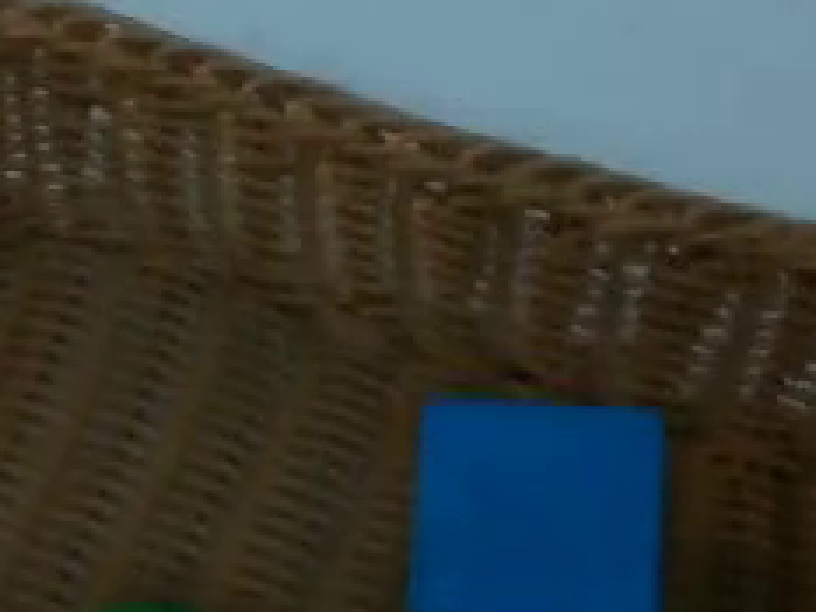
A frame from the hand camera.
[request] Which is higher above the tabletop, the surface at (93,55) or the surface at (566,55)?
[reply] The surface at (93,55) is higher.
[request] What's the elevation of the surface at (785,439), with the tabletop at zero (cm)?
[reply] It's 1.6 centimeters up.
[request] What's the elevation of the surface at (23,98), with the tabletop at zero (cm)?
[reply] Its height is 5.1 centimeters.
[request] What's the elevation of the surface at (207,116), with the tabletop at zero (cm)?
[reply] It's 5.9 centimeters up.
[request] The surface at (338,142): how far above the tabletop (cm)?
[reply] Its height is 6.3 centimeters.
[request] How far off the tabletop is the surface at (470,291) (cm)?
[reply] Its height is 3.1 centimeters.
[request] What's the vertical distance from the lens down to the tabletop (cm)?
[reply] The camera is at 47.0 centimeters.
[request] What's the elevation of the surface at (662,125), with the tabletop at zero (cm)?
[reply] It's 0.0 centimeters up.
